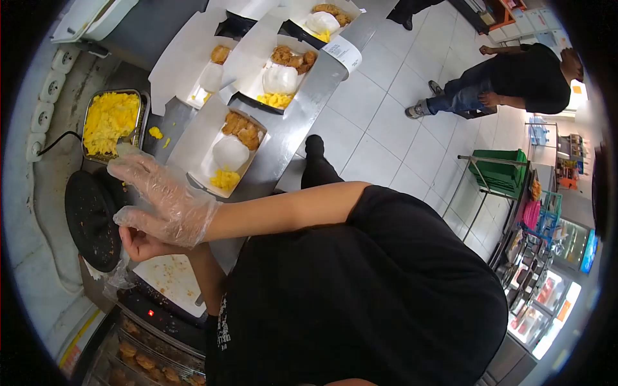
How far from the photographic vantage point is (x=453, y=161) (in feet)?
5.06

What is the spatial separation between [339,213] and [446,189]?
1.88 meters

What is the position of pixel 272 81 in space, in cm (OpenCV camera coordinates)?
(-8.0, -25.5, 39.9)

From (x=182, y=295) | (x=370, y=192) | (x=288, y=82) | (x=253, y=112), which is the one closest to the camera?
(x=370, y=192)

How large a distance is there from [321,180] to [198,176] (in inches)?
17.98

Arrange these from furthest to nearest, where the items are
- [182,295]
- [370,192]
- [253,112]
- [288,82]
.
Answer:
1. [182,295]
2. [253,112]
3. [288,82]
4. [370,192]

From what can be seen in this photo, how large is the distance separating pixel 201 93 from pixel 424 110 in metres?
1.55

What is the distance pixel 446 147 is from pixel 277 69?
179.2 cm

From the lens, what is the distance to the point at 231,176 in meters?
0.44

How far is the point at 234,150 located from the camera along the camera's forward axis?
428mm

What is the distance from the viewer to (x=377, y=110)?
1314 mm

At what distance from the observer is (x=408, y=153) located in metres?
1.43

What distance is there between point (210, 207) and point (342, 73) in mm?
460

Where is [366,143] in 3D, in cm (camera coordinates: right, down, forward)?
(43.1, -35.4, 135.7)

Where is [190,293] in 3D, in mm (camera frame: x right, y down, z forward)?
(-379, 328, 500)

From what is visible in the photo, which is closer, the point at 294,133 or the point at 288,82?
the point at 288,82

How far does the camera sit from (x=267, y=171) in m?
0.48

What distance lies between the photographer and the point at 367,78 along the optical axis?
4.108 feet

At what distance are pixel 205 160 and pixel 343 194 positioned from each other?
361 millimetres

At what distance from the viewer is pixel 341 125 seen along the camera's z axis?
127.8cm

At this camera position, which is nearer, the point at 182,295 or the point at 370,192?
the point at 370,192

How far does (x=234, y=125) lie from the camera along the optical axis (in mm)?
420
